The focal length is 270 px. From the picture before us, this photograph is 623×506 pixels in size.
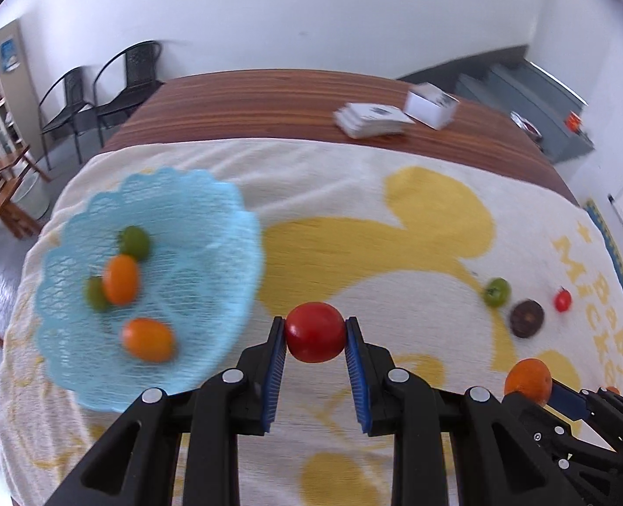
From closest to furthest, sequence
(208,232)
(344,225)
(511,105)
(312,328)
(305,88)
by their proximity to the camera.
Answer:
1. (312,328)
2. (208,232)
3. (344,225)
4. (305,88)
5. (511,105)

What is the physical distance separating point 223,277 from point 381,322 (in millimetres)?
134

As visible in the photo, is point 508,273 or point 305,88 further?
point 305,88

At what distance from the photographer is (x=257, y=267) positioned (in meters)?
0.167

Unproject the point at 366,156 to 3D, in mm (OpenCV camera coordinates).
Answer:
(73, -128, 334)

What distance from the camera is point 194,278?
0.219 m

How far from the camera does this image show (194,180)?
224 millimetres

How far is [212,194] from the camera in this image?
22.0cm

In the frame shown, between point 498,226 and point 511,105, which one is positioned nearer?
point 498,226

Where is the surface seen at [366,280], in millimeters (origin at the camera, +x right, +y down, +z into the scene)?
(48, 24, 231)

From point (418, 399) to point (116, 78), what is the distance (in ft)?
8.255

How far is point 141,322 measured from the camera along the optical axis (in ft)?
0.534

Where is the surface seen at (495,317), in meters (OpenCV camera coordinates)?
(0.182, 0.063, 0.215)

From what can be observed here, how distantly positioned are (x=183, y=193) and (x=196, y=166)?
8.9 centimetres

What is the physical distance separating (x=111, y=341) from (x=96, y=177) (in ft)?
0.859

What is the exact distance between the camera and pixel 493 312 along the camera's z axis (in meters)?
0.218

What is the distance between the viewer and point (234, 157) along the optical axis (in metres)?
0.308

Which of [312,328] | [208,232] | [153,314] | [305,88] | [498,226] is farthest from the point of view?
[305,88]

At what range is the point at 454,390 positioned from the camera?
0.176 meters

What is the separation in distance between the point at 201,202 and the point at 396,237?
0.191 meters

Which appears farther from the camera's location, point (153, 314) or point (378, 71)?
point (378, 71)

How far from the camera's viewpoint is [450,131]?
427 mm

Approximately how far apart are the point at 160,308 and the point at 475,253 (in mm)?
318
